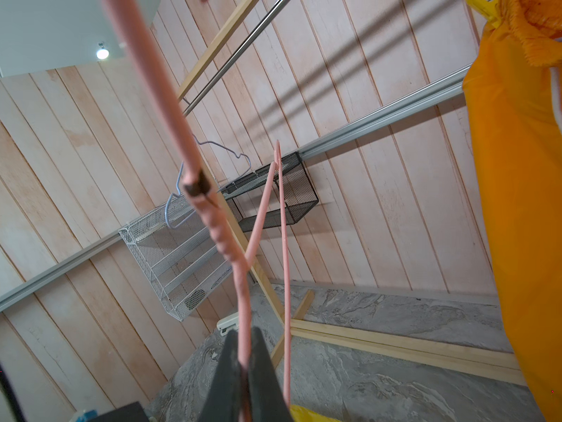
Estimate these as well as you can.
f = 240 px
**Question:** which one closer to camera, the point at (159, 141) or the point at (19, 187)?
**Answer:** the point at (19, 187)

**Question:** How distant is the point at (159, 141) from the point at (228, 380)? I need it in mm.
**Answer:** 894 millimetres

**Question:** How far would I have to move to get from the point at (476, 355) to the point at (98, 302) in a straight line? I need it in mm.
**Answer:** 839 millimetres

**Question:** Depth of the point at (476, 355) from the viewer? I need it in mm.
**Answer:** 393 millimetres

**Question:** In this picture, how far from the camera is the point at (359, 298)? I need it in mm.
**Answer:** 642 millimetres

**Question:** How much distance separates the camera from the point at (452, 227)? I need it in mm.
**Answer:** 514 millimetres

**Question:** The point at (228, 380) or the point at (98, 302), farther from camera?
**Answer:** the point at (98, 302)

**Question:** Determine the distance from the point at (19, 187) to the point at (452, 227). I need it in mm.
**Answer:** 1020 millimetres

